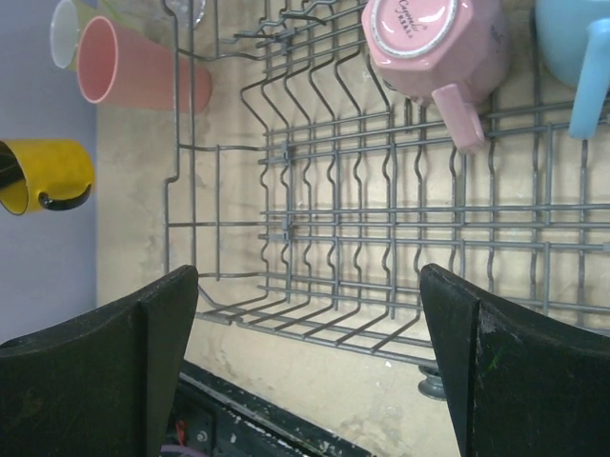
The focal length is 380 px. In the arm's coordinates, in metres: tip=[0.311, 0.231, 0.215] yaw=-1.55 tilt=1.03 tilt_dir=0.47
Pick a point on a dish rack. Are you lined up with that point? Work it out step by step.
Dish rack: at (369, 195)
Going straight down, the gripper lands at: (453, 249)
Gap right in the image ≈ -0.077 m
Gap up in the image ≈ 0.050 m
Image right, in the arm's axes = (cos(yaw), sin(yaw)) = (cos(-1.55), sin(-1.55)) = (0.021, -1.000)
Image up, in the arm's axes = (-sin(yaw), cos(yaw)) = (1.000, 0.021)
Move = gap right × image right + gap up × image up = -0.077 × (0.021, -1.000) + 0.050 × (1.000, 0.021) = (0.048, 0.078) m
Target = tip + move = (0.311, 0.231) + (0.048, 0.078) = (0.359, 0.309) m
Distance to move = √(0.048² + 0.078²) = 0.092 m
Lined up (within 0.02 m)? 0.092 ≥ 0.02, so no
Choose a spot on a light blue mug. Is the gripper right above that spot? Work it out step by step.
Light blue mug: at (573, 28)
Going straight down, the gripper lands at: (453, 249)
Gap right in the image ≈ 0.085 m
Gap up in the image ≈ 0.118 m
Image right, in the arm's axes = (cos(yaw), sin(yaw)) = (cos(-1.55), sin(-1.55)) = (0.021, -1.000)
Image up, in the arm's axes = (-sin(yaw), cos(yaw)) = (1.000, 0.021)
Move = gap right × image right + gap up × image up = 0.085 × (0.021, -1.000) + 0.118 × (1.000, 0.021) = (0.120, -0.083) m
Target = tip + move = (0.311, 0.231) + (0.120, -0.083) = (0.431, 0.148) m
Distance to move = √(0.120² + (-0.083)²) = 0.146 m
Lined up (within 0.02 m)? 0.146 ≥ 0.02, so no
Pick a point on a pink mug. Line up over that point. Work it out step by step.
Pink mug: at (441, 51)
Going straight down, the gripper lands at: (453, 249)
Gap right in the image ≈ 0.027 m (measured parallel to the ground, though from here the point appears left of the landing spot)
Gap up in the image ≈ 0.112 m
Image right, in the arm's axes = (cos(yaw), sin(yaw)) = (cos(-1.55), sin(-1.55)) = (0.021, -1.000)
Image up, in the arm's axes = (-sin(yaw), cos(yaw)) = (1.000, 0.021)
Move = gap right × image right + gap up × image up = 0.027 × (0.021, -1.000) + 0.112 × (1.000, 0.021) = (0.113, -0.025) m
Target = tip + move = (0.311, 0.231) + (0.113, -0.025) = (0.424, 0.206) m
Distance to move = √(0.113² + (-0.025)²) = 0.116 m
Lined up before moving (within 0.02 m)? 0.116 ≥ 0.02, so no
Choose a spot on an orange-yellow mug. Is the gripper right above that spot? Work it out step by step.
Orange-yellow mug: at (45, 173)
Going straight down, the gripper lands at: (453, 249)
Gap right in the image ≈ -0.412 m
Gap up in the image ≈ 0.085 m
Image right, in the arm's axes = (cos(yaw), sin(yaw)) = (cos(-1.55), sin(-1.55)) = (0.021, -1.000)
Image up, in the arm's axes = (-sin(yaw), cos(yaw)) = (1.000, 0.021)
Move = gap right × image right + gap up × image up = -0.412 × (0.021, -1.000) + 0.085 × (1.000, 0.021) = (0.076, 0.414) m
Target = tip + move = (0.311, 0.231) + (0.076, 0.414) = (0.387, 0.645) m
Distance to move = √(0.076² + 0.414²) = 0.421 m
Lined up (within 0.02 m)? 0.421 ≥ 0.02, so no
